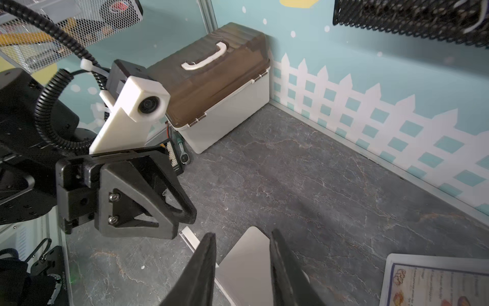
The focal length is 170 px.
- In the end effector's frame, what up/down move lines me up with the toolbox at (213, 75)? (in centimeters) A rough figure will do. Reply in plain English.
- Move the gripper 5 cm up.
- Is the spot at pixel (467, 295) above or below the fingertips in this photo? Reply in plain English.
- The spot at pixel (467, 295) appears below the fingertips in the photo.
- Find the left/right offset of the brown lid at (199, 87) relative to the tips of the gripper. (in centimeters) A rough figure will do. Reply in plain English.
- Roughly 10 cm to the left.
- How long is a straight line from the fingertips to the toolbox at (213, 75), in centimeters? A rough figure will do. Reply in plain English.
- Looks like 40 cm.
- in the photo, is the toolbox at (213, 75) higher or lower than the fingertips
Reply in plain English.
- The toolbox at (213, 75) is higher in the photo.
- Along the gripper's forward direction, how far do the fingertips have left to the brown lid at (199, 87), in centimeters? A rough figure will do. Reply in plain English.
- Around 37 cm to go.
